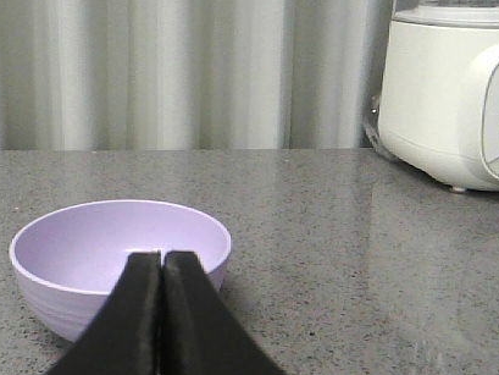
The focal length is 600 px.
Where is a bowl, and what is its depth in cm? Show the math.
Pixel: (68, 255)
Opposite edges: (21, 290), (217, 221)
Size in pixels = √((217 - 21)² + (290 - 221)²) = 208 px
Actual size ≈ 13.1 cm
Depth = focal length × actual size / size in pixels = 600 × 13.1 / 208 = 37.8 cm
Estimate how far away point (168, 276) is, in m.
0.10
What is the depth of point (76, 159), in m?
0.73
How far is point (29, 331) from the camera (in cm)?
37.2
